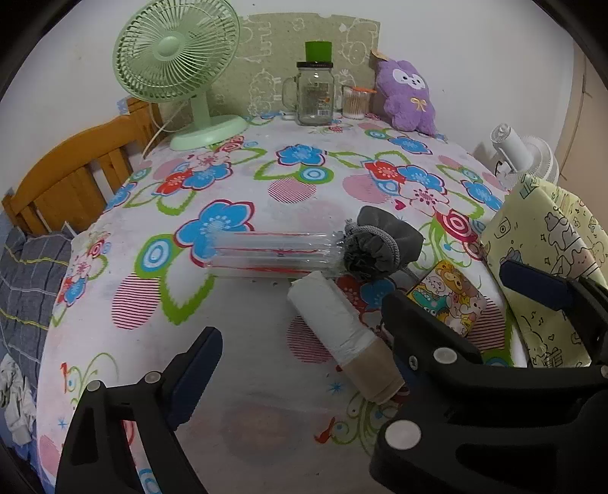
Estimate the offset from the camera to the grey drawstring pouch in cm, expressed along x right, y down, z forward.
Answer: [4.9, -1.4, 14.9]
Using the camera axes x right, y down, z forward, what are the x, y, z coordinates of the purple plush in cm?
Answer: [22.7, -34.2, 38.9]
